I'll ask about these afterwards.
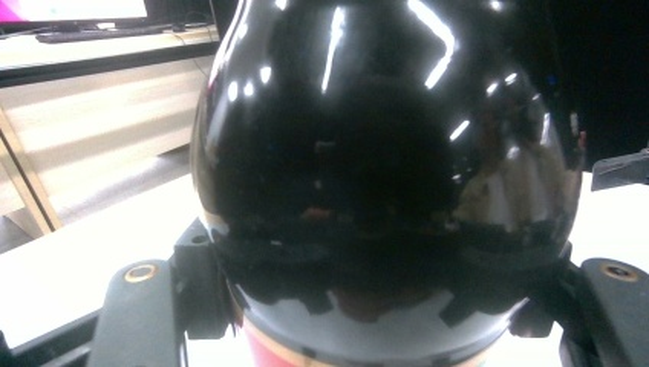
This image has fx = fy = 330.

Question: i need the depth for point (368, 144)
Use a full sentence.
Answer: From the lens, point (368, 144) is about 5.2 cm away.

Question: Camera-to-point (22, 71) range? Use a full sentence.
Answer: From the viewpoint of this photo, point (22, 71) is 79.5 cm away.

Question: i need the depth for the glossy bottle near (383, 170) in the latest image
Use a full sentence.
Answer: The range from the camera to the glossy bottle near (383, 170) in the latest image is 5.2 cm.

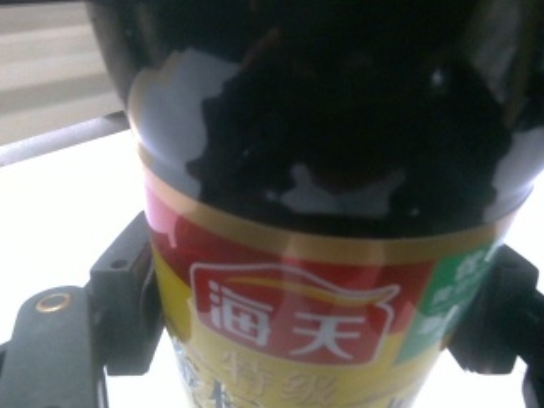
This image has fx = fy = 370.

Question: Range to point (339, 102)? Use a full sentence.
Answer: As far as I can tell, point (339, 102) is 3.9 cm from the camera.

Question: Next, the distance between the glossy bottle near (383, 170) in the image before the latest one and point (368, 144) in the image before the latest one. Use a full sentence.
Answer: Measured in 3D, the distance from the glossy bottle near (383, 170) in the image before the latest one to point (368, 144) in the image before the latest one is 0.5 cm.

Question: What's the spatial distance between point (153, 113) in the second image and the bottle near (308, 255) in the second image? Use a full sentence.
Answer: The vector from point (153, 113) in the second image to the bottle near (308, 255) in the second image has a length of 2.7 cm.

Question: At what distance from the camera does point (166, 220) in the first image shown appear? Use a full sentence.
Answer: The z-distance from the camera to point (166, 220) in the first image shown is 36.3 cm.

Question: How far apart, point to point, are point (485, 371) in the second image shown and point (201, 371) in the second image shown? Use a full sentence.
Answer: In the real scene, point (485, 371) in the second image shown and point (201, 371) in the second image shown are separated by 5.9 cm, point to point.

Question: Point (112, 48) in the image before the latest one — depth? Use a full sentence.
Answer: The photo places point (112, 48) in the image before the latest one at a depth of 105.2 cm.

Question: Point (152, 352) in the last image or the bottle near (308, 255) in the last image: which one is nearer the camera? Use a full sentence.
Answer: Comparing point (152, 352) in the last image and the bottle near (308, 255) in the last image, the smaller distance from the camera belongs to the bottle near (308, 255) in the last image.

